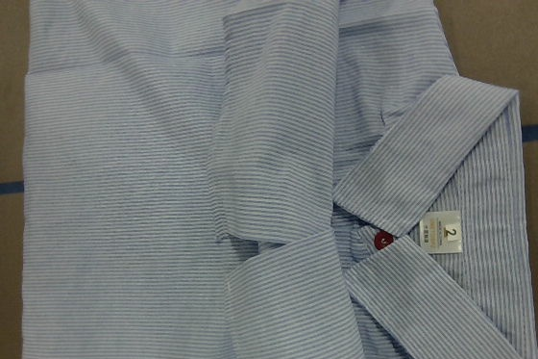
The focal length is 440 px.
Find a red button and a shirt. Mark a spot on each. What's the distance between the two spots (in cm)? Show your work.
Red button: at (382, 238), depth ≈ 26.1 cm
Shirt: at (223, 151), depth ≈ 25.5 cm
Difference in the image plane ≈ 10.5 cm
Depth difference = 26.1 − 25.5 = 0.6 cm
Distance = √(difference in the image plane² + depth difference²) = √(10.5² + 0.6²) = 10.5 cm
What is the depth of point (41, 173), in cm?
31.7
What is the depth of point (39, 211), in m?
0.32
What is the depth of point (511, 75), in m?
0.27
